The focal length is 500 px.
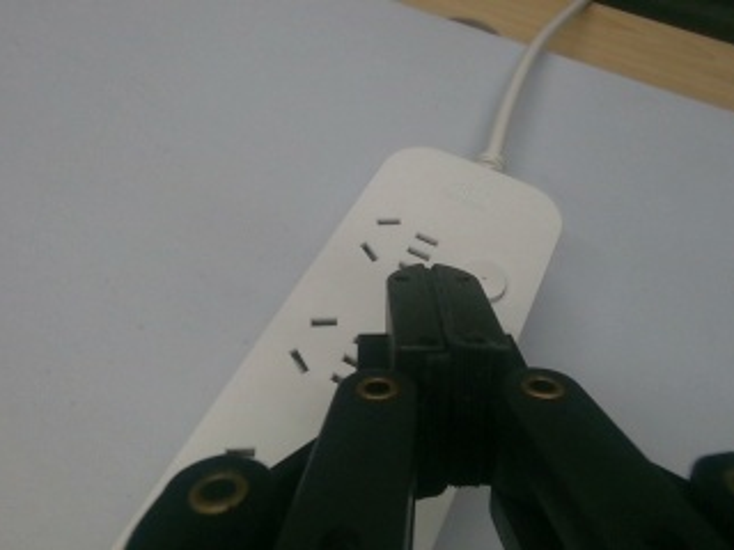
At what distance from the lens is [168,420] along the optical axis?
0.160 metres

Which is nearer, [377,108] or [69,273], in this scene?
[69,273]

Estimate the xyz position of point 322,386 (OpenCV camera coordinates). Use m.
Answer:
(-0.012, 0.031, 0.138)

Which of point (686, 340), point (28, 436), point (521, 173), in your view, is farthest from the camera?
point (521, 173)

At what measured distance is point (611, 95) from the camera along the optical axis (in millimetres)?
249

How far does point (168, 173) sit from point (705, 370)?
22.3 centimetres

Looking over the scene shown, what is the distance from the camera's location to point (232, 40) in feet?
0.856

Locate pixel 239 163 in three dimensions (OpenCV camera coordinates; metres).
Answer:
(-0.055, -0.048, 0.217)

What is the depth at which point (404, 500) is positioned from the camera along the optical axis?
0.052 meters

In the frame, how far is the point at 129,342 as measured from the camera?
0.174 metres

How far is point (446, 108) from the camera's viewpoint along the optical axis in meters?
0.239

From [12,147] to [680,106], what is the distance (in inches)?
12.43

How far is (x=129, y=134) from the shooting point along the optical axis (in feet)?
0.737

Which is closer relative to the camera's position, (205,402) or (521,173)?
(205,402)

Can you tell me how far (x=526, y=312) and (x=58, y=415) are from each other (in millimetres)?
152

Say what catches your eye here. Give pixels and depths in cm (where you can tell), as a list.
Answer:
- power strip [427, 218]: 16.9 cm
- round button [492, 283]

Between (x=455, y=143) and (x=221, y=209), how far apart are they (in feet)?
0.354

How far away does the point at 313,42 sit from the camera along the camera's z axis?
26.2 cm
